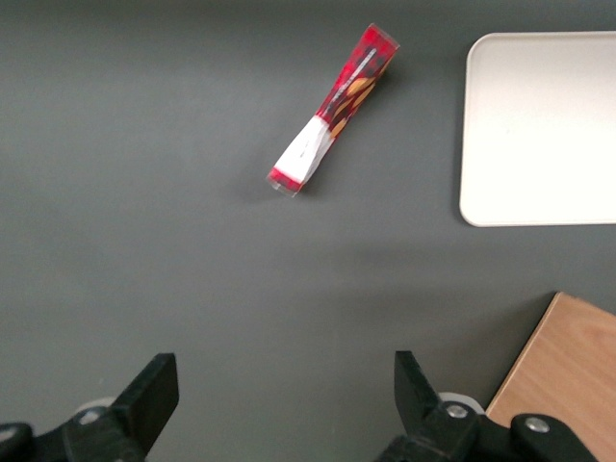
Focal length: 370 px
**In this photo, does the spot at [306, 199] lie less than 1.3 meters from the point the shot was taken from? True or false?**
true

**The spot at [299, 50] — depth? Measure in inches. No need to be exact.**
roughly 20 inches

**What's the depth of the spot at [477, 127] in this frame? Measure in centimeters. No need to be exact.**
roughly 53 centimeters

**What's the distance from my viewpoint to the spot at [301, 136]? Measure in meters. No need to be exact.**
roughly 0.43 meters

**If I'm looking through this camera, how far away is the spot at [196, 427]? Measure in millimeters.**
roughly 615 millimeters

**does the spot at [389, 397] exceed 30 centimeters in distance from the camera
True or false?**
true

